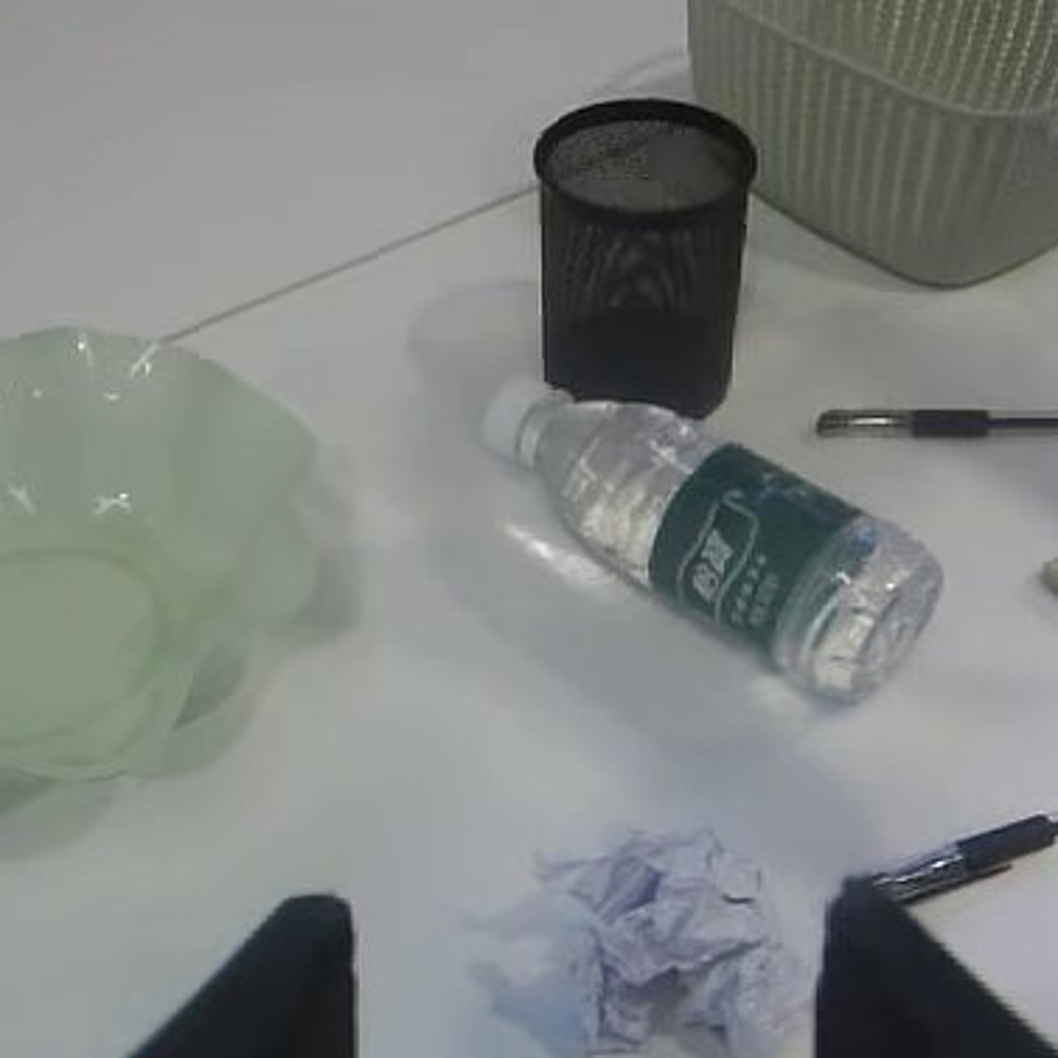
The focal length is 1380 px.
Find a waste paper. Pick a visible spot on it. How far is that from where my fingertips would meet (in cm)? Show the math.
Where the fingertips would meet: pixel (587, 990), depth ≈ 12.0 cm
Waste paper: pixel (649, 947), depth ≈ 37.2 cm
Ahead = object depth − fingertip depth = 37.2 − 12.0 = 25.2 cm
Right of the fingertips ≈ 2.1 cm
Down from the fingertips ≈ 5.5 cm
Total distance = √(ahead² + right² + down²) = √(25.2² + 2.1² + 5.5²) = 25.9 cm
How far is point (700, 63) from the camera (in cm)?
66.7
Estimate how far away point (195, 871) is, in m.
0.43
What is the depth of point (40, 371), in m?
0.51
